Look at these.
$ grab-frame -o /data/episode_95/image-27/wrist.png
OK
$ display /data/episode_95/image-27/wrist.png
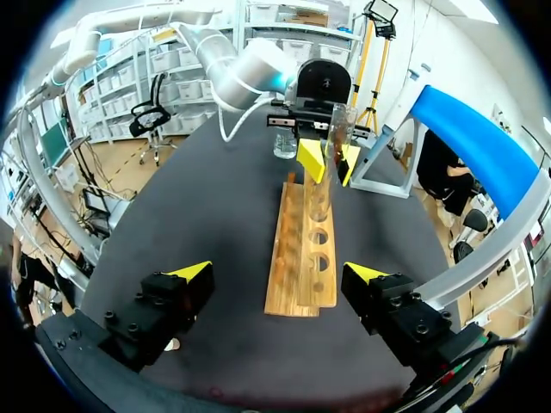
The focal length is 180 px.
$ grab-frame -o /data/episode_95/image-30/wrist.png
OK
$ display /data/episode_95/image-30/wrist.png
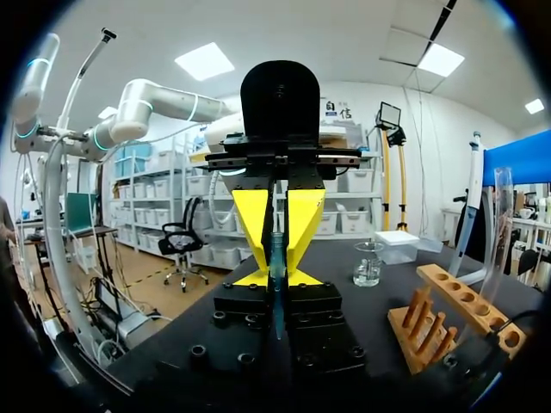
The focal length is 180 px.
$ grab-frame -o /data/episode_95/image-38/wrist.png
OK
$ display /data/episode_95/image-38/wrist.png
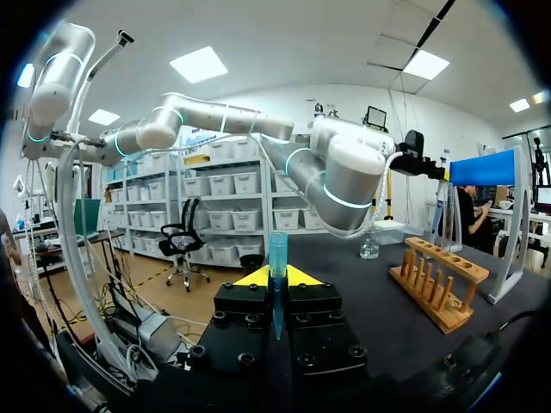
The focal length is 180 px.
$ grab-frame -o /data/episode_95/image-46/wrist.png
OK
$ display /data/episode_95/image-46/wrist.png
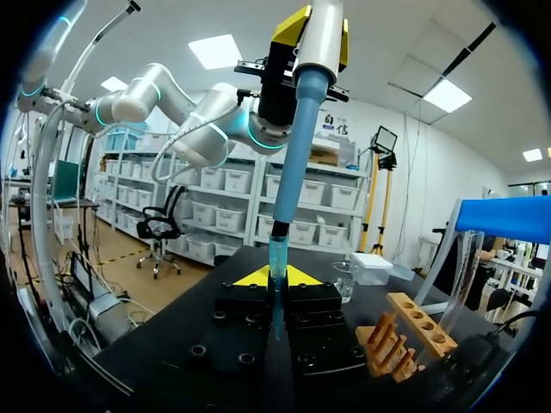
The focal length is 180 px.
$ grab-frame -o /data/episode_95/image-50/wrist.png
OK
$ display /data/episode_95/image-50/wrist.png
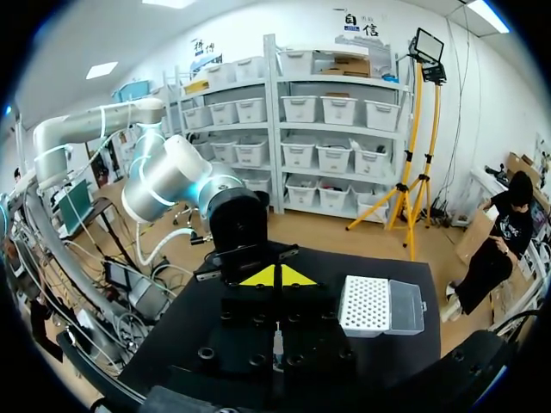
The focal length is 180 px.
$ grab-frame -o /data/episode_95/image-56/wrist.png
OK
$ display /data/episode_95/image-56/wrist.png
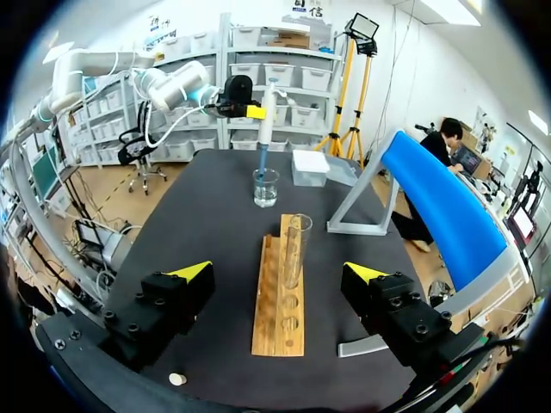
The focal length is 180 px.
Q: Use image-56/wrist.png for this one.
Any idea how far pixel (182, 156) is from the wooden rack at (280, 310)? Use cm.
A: Approximately 219.0 cm
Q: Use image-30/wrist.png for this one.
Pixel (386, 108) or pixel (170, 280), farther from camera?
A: Pixel (170, 280)
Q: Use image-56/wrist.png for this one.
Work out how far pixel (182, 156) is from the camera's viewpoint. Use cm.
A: Approximately 193.0 cm
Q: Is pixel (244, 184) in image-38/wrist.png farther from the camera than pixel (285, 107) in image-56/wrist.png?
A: Yes
